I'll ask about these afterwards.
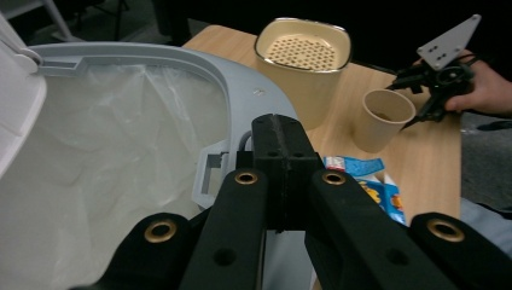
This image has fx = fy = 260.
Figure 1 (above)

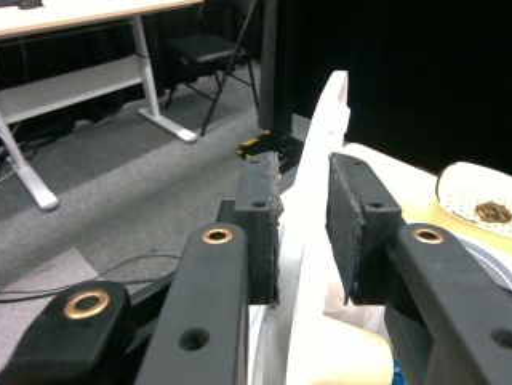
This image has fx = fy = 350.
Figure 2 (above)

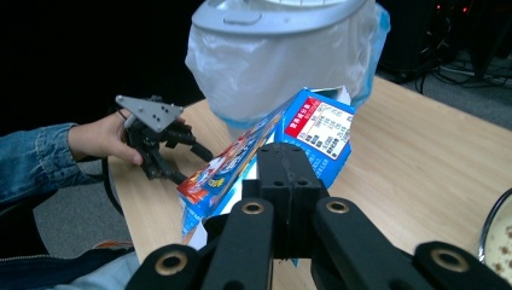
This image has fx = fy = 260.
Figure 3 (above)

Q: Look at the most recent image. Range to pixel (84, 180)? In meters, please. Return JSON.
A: {"answer_m": 0.445}
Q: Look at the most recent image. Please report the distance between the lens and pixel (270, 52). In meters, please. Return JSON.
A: {"answer_m": 0.251}
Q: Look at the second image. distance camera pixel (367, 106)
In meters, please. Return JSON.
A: {"answer_m": 1.560}
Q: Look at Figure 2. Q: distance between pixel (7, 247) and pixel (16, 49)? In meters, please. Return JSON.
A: {"answer_m": 0.928}
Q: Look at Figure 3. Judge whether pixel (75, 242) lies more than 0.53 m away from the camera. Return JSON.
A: {"answer": true}
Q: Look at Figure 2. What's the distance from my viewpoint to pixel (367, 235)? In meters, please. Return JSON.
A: {"answer_m": 0.080}
